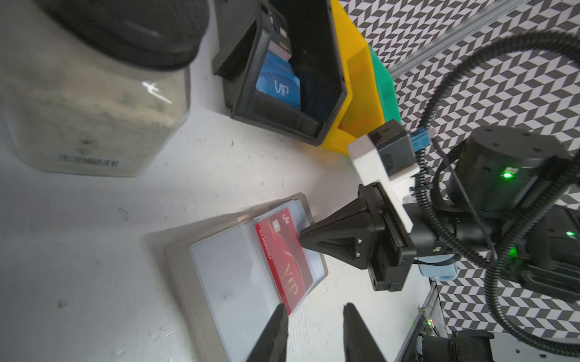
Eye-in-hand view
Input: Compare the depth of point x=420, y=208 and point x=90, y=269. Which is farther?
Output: point x=420, y=208
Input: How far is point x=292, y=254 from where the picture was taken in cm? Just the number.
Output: 21.2
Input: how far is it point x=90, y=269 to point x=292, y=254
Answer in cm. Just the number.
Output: 14.6
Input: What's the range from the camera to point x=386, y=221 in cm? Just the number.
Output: 20.4
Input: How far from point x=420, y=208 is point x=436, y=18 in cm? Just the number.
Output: 69.6
